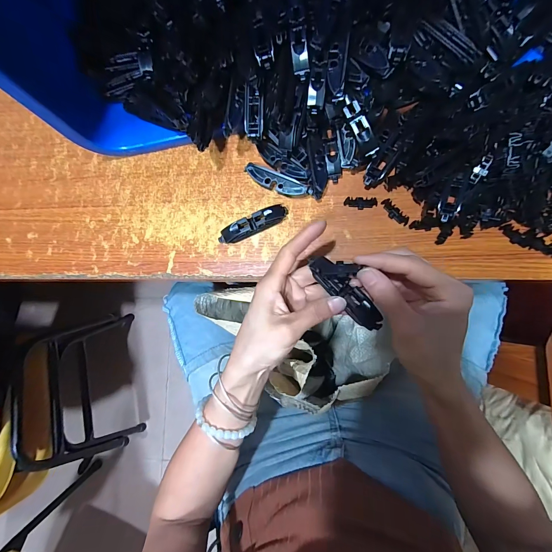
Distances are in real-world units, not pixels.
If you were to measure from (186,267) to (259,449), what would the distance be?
26.4 centimetres

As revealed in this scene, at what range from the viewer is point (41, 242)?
0.361 meters

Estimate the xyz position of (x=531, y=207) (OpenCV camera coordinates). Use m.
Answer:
(0.261, -0.070, 0.295)

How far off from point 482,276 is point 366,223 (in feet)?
0.427

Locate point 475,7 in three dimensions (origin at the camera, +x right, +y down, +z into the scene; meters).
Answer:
(0.176, -0.236, 0.254)

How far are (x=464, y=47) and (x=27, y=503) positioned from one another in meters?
1.504

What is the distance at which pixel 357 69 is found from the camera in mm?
291

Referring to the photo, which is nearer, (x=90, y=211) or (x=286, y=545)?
(x=286, y=545)

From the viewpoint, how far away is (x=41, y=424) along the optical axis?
0.608m

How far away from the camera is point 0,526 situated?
2.872 feet

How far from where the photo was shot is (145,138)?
0.354 metres

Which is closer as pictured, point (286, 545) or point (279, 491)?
point (286, 545)

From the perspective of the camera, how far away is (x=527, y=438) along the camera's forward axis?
1.579 feet

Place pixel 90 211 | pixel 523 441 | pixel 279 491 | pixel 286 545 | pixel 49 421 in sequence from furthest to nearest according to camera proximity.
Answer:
pixel 49 421 > pixel 523 441 > pixel 90 211 > pixel 279 491 > pixel 286 545

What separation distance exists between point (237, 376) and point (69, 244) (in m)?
0.275

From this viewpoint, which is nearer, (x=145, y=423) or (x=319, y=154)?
(x=319, y=154)

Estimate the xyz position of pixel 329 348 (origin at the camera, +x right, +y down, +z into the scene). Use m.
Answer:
(0.117, 0.161, 0.640)

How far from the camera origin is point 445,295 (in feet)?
0.670

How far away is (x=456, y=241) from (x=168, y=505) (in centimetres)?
39.7

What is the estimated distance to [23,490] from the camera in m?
0.550

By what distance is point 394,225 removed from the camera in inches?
12.54

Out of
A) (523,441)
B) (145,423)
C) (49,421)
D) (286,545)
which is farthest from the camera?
(145,423)

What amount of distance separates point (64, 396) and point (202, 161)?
0.640m
